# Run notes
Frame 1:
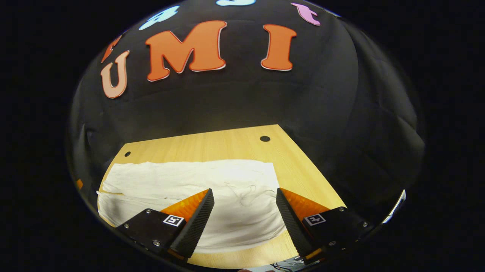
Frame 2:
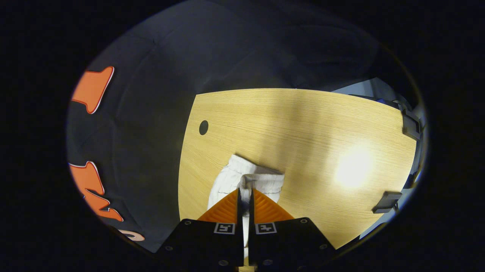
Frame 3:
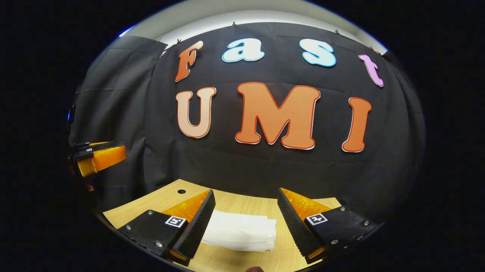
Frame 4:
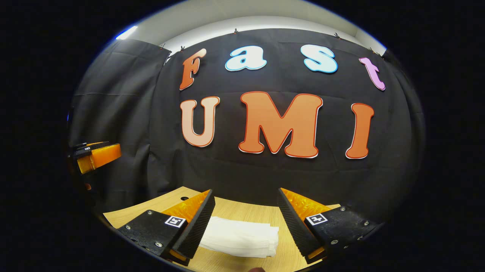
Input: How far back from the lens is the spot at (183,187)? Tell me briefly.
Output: It's 0.772 m away.
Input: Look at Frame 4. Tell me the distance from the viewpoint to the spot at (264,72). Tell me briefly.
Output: 0.487 m, roughly.
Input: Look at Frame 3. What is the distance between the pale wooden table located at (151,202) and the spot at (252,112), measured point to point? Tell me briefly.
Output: ~0.778 m
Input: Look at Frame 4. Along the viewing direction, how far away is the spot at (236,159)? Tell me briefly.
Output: That's 0.563 m.
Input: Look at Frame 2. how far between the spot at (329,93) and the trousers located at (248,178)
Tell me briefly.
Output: Best guess: 0.236 m.
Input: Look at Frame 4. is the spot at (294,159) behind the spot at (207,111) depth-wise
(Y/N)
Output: N
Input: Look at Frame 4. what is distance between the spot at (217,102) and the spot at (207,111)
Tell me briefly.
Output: The distance is about 0.073 m.
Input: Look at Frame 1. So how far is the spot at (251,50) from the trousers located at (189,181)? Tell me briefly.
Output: Straight line: 0.632 m.
